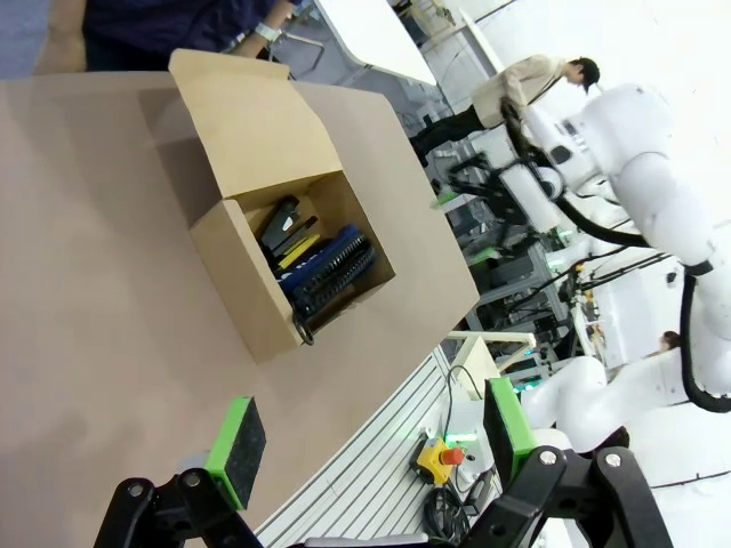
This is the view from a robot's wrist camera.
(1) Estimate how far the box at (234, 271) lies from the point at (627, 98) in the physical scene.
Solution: 19.9 inches.
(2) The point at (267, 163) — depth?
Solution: 19.2 inches.
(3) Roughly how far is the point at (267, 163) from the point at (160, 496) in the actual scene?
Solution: 17.7 inches.
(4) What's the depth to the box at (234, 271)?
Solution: 17.8 inches.
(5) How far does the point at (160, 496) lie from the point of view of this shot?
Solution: 3.7 inches.
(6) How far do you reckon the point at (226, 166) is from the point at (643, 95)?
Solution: 19.5 inches.
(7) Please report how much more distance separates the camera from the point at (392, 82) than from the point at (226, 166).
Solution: 106.5 inches.
